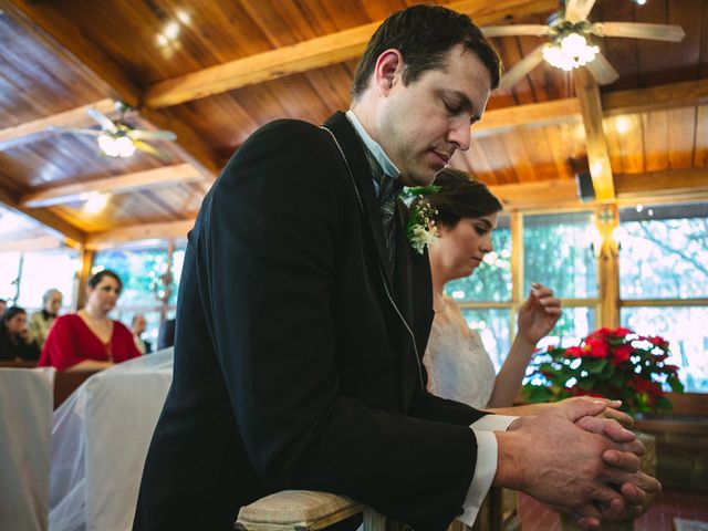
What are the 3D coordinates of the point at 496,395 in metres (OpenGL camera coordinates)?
(0.55, -0.50, -2.27)

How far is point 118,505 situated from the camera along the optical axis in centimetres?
259

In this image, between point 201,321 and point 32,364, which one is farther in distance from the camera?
point 32,364

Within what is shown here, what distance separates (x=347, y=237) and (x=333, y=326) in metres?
0.16

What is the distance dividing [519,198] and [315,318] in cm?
731

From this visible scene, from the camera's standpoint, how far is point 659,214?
7.18 meters

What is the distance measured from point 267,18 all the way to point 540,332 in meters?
4.65

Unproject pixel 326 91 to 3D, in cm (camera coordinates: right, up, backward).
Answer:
(-31, 197, -666)

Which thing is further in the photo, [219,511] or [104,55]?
[104,55]

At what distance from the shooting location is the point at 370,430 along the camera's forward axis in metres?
0.78

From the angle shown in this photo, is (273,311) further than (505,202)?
No

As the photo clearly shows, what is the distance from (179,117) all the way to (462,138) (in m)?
7.17

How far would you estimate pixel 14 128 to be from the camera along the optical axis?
798 centimetres

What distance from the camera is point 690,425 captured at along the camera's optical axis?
5.72 meters

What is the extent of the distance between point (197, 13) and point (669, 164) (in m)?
5.50

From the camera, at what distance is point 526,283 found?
768cm

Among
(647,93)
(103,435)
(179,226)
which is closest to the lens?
(103,435)

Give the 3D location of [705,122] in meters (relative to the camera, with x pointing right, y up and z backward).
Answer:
(3.78, 1.54, -6.34)

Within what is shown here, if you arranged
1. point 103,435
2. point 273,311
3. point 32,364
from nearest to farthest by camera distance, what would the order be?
1. point 273,311
2. point 103,435
3. point 32,364

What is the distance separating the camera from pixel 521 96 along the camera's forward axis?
6.48 meters

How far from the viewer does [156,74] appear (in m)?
6.69

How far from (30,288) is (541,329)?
483 inches

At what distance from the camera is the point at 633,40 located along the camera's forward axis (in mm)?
5500
